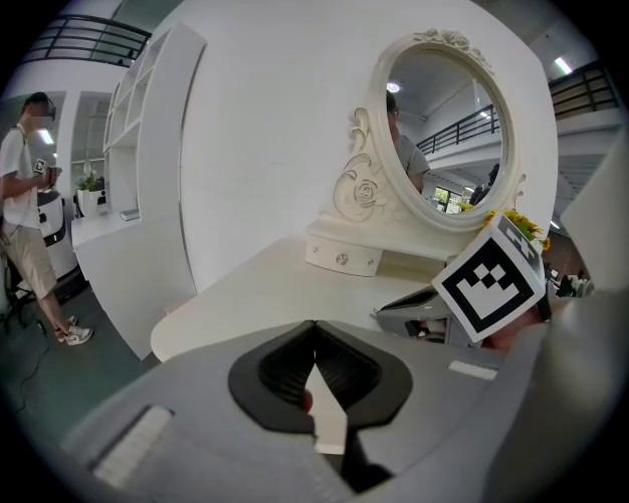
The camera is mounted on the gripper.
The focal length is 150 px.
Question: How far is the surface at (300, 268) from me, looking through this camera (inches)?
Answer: 13.6 in

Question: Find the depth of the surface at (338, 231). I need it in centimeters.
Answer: 35.0 cm

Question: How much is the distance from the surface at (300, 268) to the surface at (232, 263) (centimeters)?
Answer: 52.8 cm

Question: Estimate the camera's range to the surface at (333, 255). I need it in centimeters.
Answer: 33.7 cm

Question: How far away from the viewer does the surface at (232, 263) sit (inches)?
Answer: 27.9 in

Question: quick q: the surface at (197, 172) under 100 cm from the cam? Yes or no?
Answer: Yes

